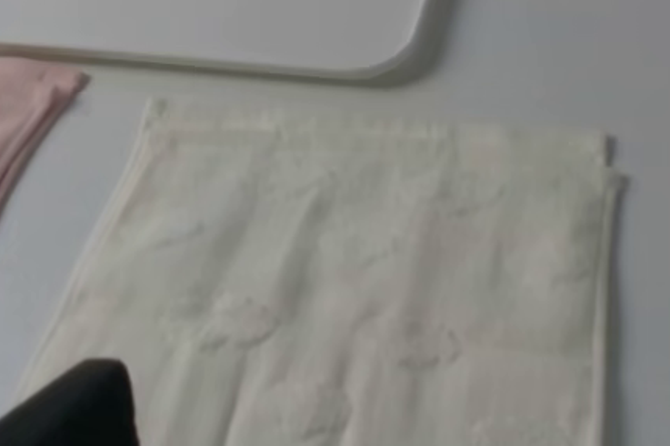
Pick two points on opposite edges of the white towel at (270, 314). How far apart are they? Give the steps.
Physical span ≈ 23.9 cm
Endpoints: (65, 302), (603, 334)
Span in the image = √((603 − 65)² + (334 − 302)²) = 539 px
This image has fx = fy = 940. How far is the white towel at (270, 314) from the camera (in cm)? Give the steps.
Depth = focal length × physical span / span in the image = 940 × 23.9 / 539 = 41.7 cm
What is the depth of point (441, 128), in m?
0.47
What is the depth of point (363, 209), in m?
0.45
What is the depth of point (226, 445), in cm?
36.8
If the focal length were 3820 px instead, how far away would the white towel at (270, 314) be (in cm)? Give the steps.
Depth = focal length × physical span / span in the image = 3820 × 23.9 / 539 = 169.4 cm
